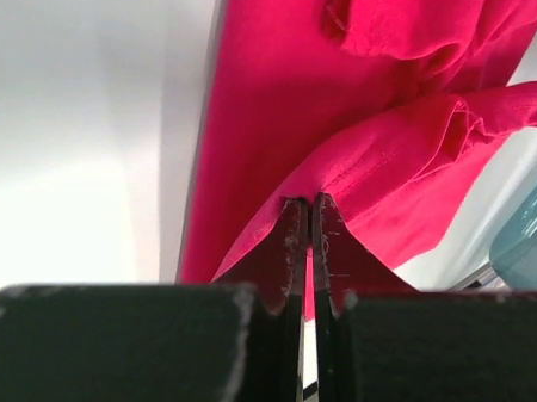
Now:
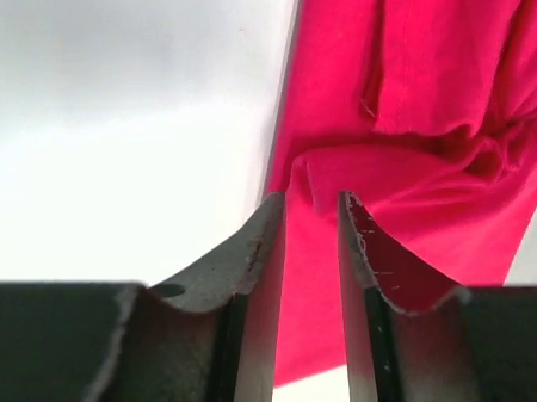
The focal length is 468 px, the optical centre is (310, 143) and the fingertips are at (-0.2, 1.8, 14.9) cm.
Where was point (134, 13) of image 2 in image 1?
out of view
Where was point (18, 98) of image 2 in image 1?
out of view
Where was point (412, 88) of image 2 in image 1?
out of view
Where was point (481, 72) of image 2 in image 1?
out of view
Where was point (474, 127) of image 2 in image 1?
[461, 46]
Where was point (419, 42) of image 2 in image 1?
out of view
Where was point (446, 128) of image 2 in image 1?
[427, 50]
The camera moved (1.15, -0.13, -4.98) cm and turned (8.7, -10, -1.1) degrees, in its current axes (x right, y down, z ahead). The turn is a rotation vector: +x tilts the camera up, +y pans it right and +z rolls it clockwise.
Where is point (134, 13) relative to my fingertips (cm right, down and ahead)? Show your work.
In image 1: out of view, so can't triangulate
Depth by eye ≈ 14.7 cm
Right of the camera = (x − centre x) × depth ÷ focal length = (134 − 310) × 14.7 ÷ 468 = -5.5 cm
Down from the camera = (y − centre y) × depth ÷ focal length = (13 − 143) × 14.7 ÷ 468 = -4.1 cm
Offset = (right, down, depth) − fingertips = (-5.5, -4.1, 14.7) − (-0.2, 1.8, 14.9) = (-5.3, -5.9, -0.2) cm
Would closing now pinch that exact spot? no
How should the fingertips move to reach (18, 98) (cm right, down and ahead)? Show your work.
In image 1: out of view, so can't triangulate
Depth by eye ≈ 14.3 cm
Right of the camera = (x − centre x) × depth ÷ focal length = (18 − 310) × 14.3 ÷ 468 = -8.9 cm
Down from the camera = (y − centre y) × depth ÷ focal length = (98 − 143) × 14.3 ÷ 468 = -1.4 cm
Offset = (right, down, depth) − fingertips = (-8.9, -1.4, 14.3) − (-0.2, 1.8, 14.9) = (-8.7, -3.2, -0.6) cm
Would closing now pinch that exact spot? no
